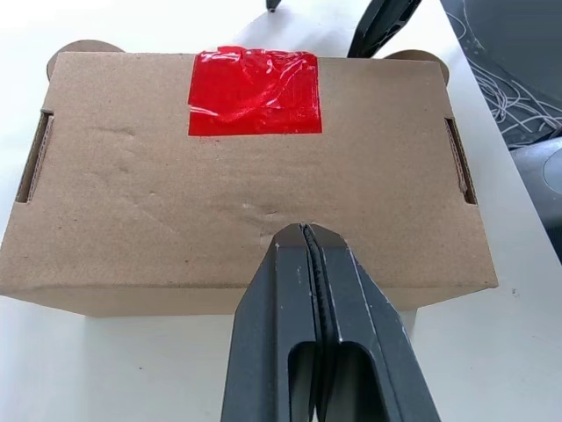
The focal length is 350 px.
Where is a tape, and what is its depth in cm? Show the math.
Position in the image: (253, 92)
Edge pixels: (190, 91), (318, 91)
Span in pixels = 318 − 190 = 128 px
True span ≈ 4.7 cm
Depth = focal length × true span ÷ span in pixels = 350 × 4.7 ÷ 128 = 12.9 cm
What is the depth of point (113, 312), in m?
0.135
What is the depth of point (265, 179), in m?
0.113
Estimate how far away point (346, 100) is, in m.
0.128
